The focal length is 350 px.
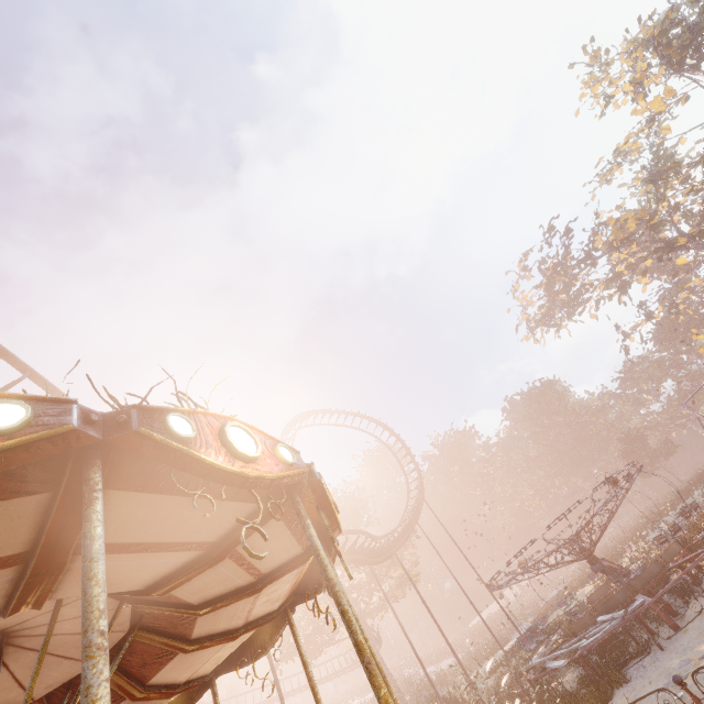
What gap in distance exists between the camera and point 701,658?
27.9ft

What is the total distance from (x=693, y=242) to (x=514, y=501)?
61492 millimetres

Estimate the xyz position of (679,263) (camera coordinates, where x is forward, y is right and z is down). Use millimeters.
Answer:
(32594, 30302, -8199)

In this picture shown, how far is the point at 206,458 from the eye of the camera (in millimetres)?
2486

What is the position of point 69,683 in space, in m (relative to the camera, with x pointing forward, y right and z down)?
(4.62, -3.70, 4.35)

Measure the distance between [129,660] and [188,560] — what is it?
2.94 meters

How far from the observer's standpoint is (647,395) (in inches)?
2687

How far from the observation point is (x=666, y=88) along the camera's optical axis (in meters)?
34.6

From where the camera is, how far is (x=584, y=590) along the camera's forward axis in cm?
2962

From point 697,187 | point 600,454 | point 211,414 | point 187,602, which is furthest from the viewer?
point 600,454

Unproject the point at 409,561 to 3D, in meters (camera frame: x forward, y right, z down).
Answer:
(39.50, 6.48, 23.51)

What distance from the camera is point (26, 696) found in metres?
3.05

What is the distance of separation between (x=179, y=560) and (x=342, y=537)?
38.3 meters

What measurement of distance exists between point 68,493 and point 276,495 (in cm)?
179

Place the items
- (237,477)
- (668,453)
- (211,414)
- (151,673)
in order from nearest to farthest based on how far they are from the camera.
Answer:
(237,477) → (211,414) → (151,673) → (668,453)

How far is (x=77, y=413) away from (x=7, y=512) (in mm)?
739

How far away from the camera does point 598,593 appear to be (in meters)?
18.9

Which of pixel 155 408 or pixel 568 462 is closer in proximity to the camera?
pixel 155 408

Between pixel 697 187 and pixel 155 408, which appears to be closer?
pixel 155 408

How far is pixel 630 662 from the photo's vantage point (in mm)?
12250

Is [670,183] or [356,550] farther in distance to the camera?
[670,183]

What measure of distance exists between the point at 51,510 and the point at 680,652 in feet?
49.2

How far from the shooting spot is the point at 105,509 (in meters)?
2.49
